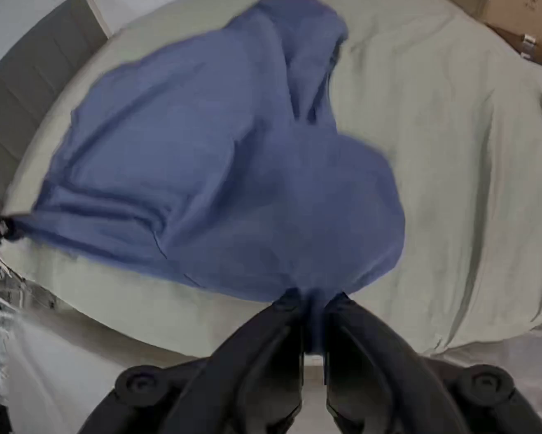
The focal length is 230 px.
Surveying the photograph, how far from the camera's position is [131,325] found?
7.76 inches

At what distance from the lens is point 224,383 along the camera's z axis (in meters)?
0.053

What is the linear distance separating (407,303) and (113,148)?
352 mm

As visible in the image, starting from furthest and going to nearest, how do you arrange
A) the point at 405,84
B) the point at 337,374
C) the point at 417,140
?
the point at 405,84 → the point at 417,140 → the point at 337,374

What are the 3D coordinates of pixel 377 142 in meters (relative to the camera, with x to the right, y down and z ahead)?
(0.103, -0.072, 0.203)

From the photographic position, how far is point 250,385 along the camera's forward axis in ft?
0.173

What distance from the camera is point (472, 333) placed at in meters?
0.126

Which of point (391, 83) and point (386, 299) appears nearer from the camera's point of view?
point (386, 299)

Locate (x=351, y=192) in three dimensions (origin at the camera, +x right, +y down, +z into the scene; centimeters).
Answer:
(5.8, -1.7, 16.3)

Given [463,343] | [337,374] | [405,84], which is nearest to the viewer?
[337,374]

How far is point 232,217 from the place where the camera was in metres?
0.176

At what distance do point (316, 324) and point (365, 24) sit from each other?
1.485ft

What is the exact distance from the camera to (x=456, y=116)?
19.0 centimetres

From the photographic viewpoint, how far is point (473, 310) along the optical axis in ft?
0.427

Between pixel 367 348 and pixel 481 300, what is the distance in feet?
0.520

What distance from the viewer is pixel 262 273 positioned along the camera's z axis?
0.160 meters

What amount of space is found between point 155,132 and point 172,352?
0.733ft

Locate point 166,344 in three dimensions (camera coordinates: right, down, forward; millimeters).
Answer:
(-98, 115, 182)

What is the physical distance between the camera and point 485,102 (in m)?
0.186

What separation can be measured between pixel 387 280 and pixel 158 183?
0.218 m

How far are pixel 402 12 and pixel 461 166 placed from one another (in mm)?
393

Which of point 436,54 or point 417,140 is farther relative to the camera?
point 436,54

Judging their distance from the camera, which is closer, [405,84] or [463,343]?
[463,343]
